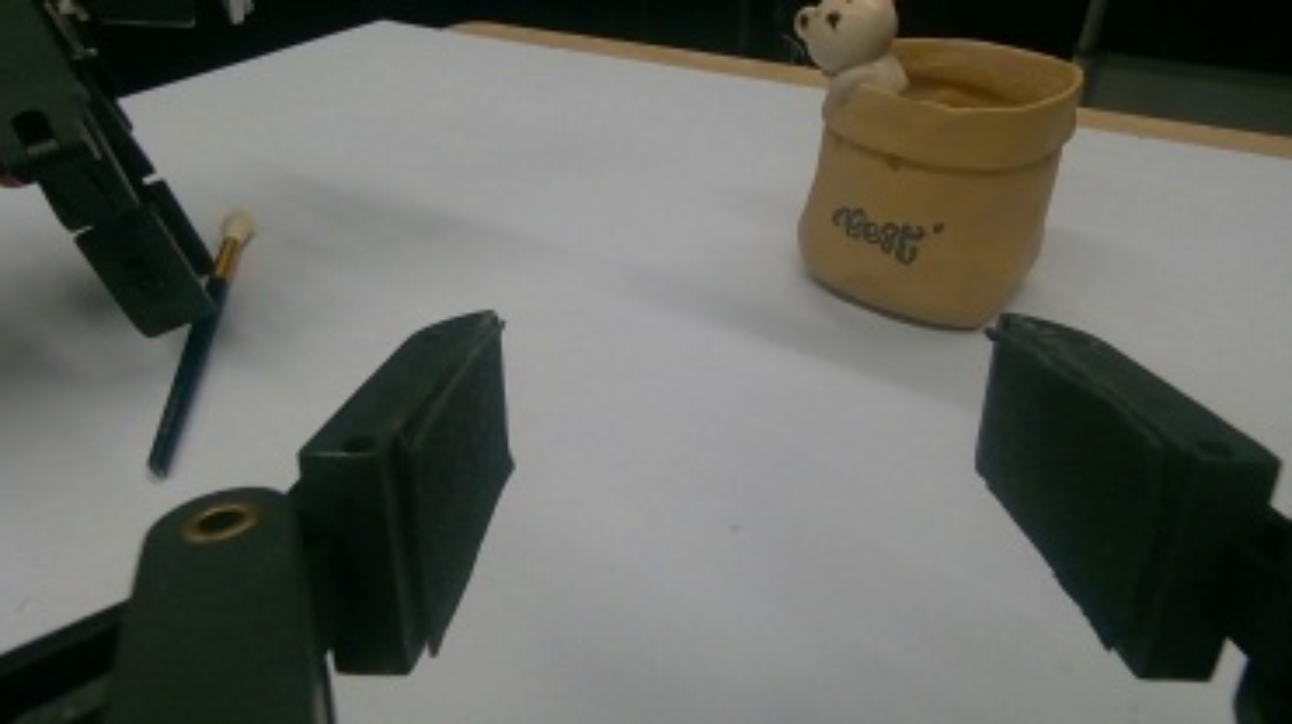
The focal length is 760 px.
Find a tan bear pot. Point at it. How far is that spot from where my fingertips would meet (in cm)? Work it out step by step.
Where the fingertips would meet: pixel (737, 377), depth ≈ 11.2 cm
Tan bear pot: pixel (938, 154), depth ≈ 22.2 cm
Forward = object depth − fingertip depth = 22.2 − 11.2 = 11.0 cm
Right of the fingertips ≈ 6.8 cm
Down from the fingertips ≈ -5.9 cm
Straight-line distance = √(forward² + right² + down²) = √(11.0² + 6.8² + (-5.9)²) = 14.2 cm
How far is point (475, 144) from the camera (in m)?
0.420
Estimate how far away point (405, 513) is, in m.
0.071
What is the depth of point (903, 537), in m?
0.188
